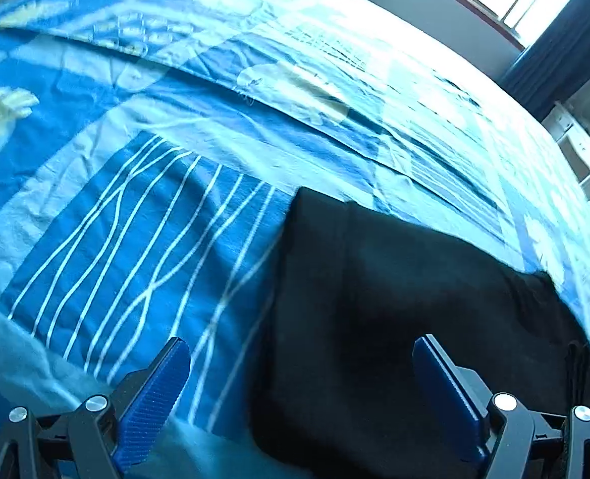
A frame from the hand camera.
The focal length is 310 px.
<question>What's the z-distance of the spot at (558, 156) from the camera?</question>
<answer>It's roughly 101.3 cm from the lens.</answer>
<question>How far do you reckon the spot at (240, 298) is from the spot at (334, 94)?</question>
<answer>29.1 cm or so.</answer>
<question>Tell me the distance from the camera to the spot at (240, 298).</question>
<answer>It's roughly 17.0 cm from the lens.</answer>
<question>Measure the spot at (314, 349) to the spot at (449, 304), straight line.</question>
<answer>Just about 9.9 cm.</answer>
<question>What depth does the camera see the spot at (449, 304) at?</question>
<answer>17.9 cm from the camera.</answer>
<question>Which of these is closer to the viewer: the spot at (445, 473) or the spot at (334, 94)?</question>
<answer>The spot at (445, 473) sits closer.</answer>
